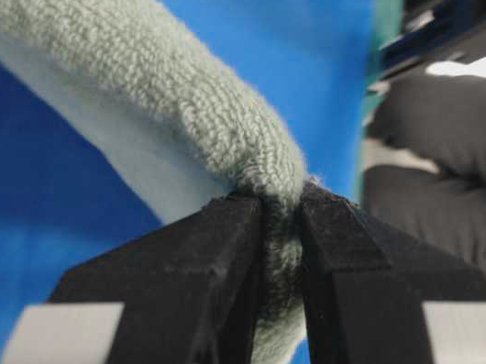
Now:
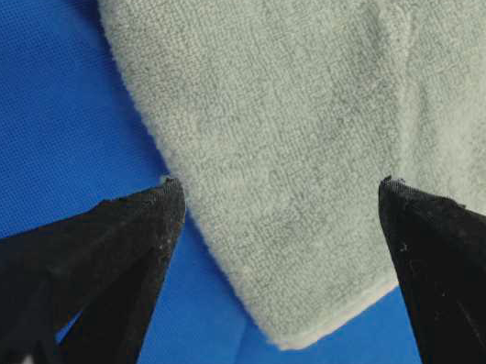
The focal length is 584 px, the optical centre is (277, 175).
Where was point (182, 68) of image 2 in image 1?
out of view
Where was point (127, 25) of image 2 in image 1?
out of view
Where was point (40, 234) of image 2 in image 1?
on the gripper
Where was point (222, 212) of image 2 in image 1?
out of view
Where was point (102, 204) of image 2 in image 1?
on the gripper
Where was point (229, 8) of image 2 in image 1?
out of view
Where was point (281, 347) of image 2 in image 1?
out of view
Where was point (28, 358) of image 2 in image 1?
on the gripper
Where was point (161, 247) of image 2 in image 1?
on the gripper
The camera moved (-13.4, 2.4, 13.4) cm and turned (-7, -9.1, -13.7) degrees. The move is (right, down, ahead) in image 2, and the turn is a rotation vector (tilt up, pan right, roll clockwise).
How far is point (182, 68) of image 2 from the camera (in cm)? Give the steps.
Same point in image 1: out of view, so can't triangulate
Estimated depth ≈ 24.0 cm
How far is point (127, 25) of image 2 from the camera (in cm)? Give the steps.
Same point in image 1: out of view, so can't triangulate
Estimated depth ≈ 23.1 cm
